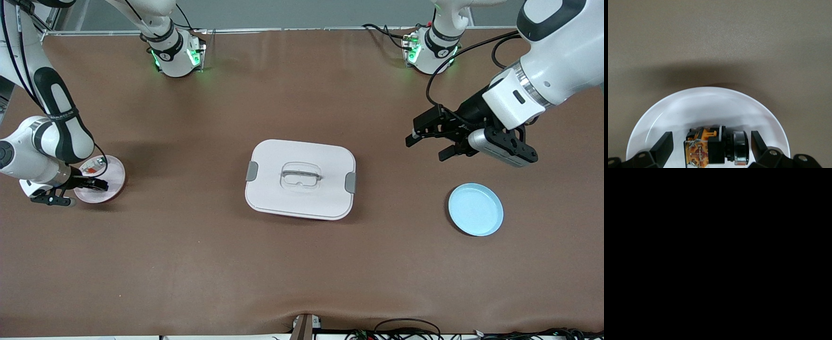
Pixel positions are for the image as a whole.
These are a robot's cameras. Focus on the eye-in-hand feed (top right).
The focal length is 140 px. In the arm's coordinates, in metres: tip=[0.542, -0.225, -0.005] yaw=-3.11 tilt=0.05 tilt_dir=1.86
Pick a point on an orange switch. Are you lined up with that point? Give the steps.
Orange switch: pixel (713, 147)
Where the gripper would land: (711, 133)
Gap right in the picture ≈ 0.002 m
Gap up in the picture ≈ 0.001 m
Picture right, in the arm's axes = (cos(yaw), sin(yaw)) = (cos(-3.11), sin(-3.11)) = (-1.000, -0.032)
Picture up, in the arm's axes = (-sin(yaw), cos(yaw)) = (0.032, -1.000)
Move = gap right · picture right + gap up · picture up = 0.002 · (-1.000, -0.032) + 0.001 · (0.032, -1.000) = (-0.002, -0.001) m
New position = tip + move = (0.542, -0.225) + (-0.002, -0.001) = (0.540, -0.226) m
Distance to move = √((-0.002)² + (-0.001)²) = 0.002 m
Lined up (within 0.02 m)? 0.002 < 0.02, so yes
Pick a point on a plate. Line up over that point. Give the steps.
Plate: pixel (713, 105)
Where the gripper would land: (711, 133)
Gap right in the picture ≈ 0.002 m
Gap up in the picture ≈ 0.038 m
Picture right, in the arm's axes = (cos(yaw), sin(yaw)) = (cos(-3.11), sin(-3.11)) = (-1.000, -0.032)
Picture up, in the arm's axes = (-sin(yaw), cos(yaw)) = (0.032, -1.000)
Move = gap right · picture right + gap up · picture up = 0.002 · (-1.000, -0.032) + 0.038 · (0.032, -1.000) = (-0.001, -0.038) m
New position = tip + move = (0.542, -0.225) + (-0.001, -0.038) = (0.541, -0.263) m
Distance to move = √((-0.001)² + (-0.038)²) = 0.038 m
Lined up to begin with (within 0.02 m)? 0.038 ≥ 0.02, so no
